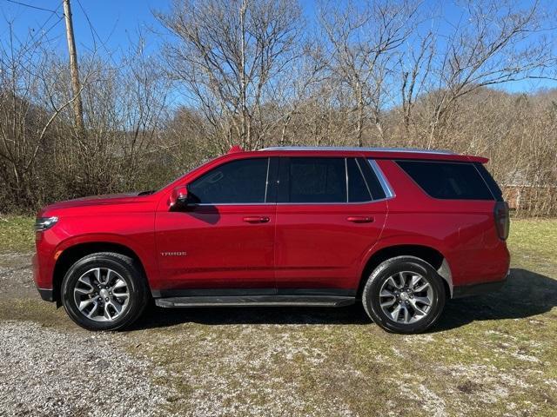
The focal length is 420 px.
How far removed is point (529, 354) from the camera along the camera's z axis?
3.74 metres

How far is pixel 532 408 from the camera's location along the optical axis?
9.58 ft

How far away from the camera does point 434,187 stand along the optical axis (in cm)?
418

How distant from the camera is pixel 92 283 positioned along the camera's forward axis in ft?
13.2

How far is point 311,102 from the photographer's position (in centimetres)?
1276

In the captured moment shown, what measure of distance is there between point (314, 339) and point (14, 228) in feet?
27.5

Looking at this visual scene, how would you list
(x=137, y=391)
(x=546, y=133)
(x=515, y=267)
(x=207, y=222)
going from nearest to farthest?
(x=137, y=391) → (x=207, y=222) → (x=515, y=267) → (x=546, y=133)

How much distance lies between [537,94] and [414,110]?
3863mm

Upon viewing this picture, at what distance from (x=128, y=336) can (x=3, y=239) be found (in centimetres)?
604

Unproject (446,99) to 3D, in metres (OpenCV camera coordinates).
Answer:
(5.36, -3.49, 13.45)

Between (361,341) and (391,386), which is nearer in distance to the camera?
(391,386)

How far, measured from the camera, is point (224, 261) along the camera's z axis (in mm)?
3986

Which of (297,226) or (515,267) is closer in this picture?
(297,226)

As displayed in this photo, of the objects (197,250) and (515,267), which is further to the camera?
(515,267)

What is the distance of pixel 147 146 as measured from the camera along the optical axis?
1234 cm

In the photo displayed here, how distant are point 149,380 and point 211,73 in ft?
34.8

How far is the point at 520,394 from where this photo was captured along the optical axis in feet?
10.1

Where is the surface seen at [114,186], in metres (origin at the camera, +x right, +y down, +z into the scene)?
(-4.66, -0.63, 11.94)

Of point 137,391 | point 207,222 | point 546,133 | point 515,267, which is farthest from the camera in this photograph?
point 546,133

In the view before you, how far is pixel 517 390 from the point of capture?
315 centimetres

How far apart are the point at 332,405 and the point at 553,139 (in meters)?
12.5

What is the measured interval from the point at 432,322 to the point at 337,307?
37.2 inches

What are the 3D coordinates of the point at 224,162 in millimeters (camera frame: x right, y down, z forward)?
(-537, -451, 4152)
